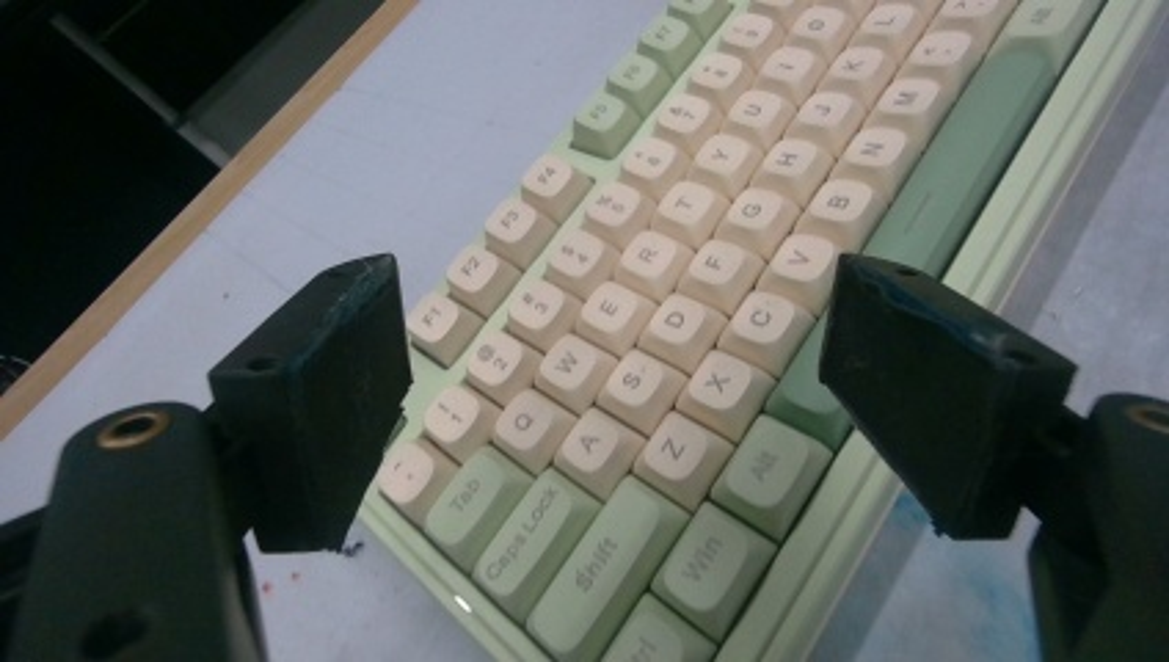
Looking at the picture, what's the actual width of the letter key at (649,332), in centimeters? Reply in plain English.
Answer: The letter key at (649,332): about 1.5 centimeters.
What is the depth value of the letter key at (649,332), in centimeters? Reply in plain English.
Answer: 15.3 centimeters from the camera.
